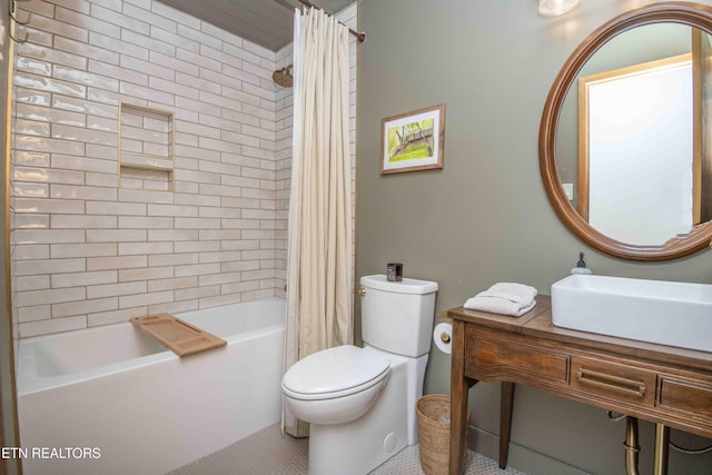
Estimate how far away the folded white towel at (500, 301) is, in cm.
122.0
